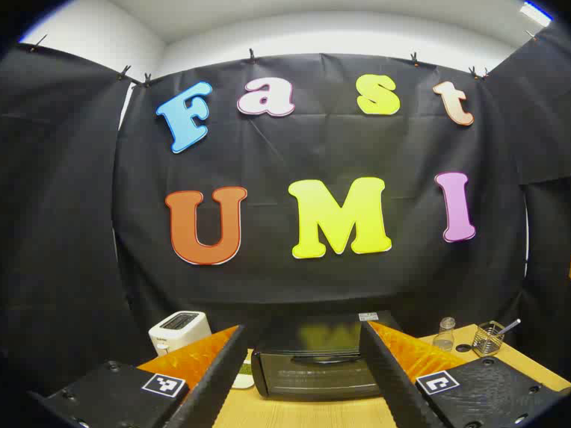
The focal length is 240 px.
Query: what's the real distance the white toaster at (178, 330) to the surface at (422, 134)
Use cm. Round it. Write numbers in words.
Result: one hundred nine centimetres
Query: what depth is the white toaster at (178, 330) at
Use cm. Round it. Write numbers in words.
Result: fifty-one centimetres
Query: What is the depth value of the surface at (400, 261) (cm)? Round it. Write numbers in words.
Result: seventy-one centimetres
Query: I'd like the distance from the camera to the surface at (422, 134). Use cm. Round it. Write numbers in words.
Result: seventy-six centimetres
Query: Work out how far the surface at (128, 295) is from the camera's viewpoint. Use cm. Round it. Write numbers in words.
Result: seventy-three centimetres
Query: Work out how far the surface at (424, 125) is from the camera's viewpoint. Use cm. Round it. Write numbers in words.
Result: seventy-six centimetres
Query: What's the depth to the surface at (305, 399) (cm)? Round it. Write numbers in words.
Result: thirty-seven centimetres
